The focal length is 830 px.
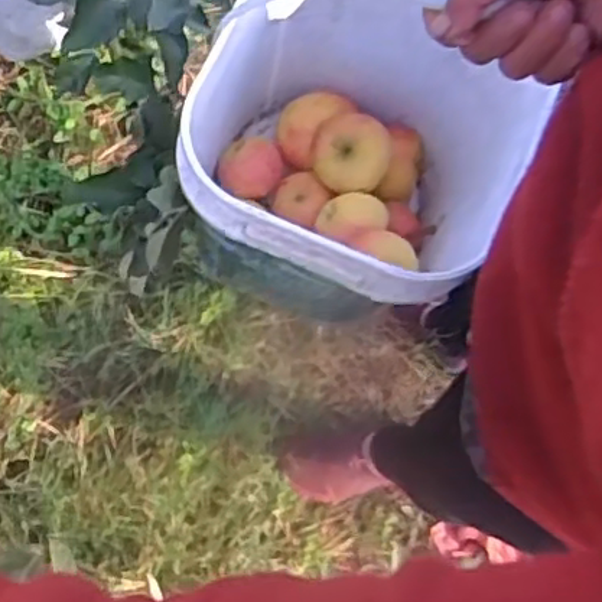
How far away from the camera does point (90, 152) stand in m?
1.287

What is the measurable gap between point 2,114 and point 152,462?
2.002 feet

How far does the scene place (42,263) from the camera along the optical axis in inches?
47.66

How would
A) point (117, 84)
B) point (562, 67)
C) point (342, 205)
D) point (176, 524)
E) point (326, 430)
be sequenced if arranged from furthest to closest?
point (326, 430) → point (176, 524) → point (117, 84) → point (342, 205) → point (562, 67)

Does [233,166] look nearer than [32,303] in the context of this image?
Yes

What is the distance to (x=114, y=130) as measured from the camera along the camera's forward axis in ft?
4.209

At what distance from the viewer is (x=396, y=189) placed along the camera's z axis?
0.813m

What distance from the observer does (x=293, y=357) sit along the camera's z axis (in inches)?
50.64

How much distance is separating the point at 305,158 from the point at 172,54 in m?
0.173

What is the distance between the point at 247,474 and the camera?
123.5 cm

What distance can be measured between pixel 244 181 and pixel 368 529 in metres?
0.684

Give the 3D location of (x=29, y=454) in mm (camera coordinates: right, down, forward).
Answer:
(-391, 220, 1165)

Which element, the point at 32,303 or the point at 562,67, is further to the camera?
the point at 32,303

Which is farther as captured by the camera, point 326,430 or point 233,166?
point 326,430

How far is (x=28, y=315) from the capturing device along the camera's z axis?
120.8 centimetres

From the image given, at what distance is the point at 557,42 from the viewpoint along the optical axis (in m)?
0.437

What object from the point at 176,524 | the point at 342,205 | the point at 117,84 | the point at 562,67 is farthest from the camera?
the point at 176,524

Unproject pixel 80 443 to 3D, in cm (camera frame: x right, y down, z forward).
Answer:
(-30.9, 19.9, 113.7)

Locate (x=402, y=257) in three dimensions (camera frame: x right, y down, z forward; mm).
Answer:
(83, -38, 712)

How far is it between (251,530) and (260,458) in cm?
10.6

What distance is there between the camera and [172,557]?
113.7cm

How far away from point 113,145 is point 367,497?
0.672m

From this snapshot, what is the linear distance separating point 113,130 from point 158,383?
41.0 cm
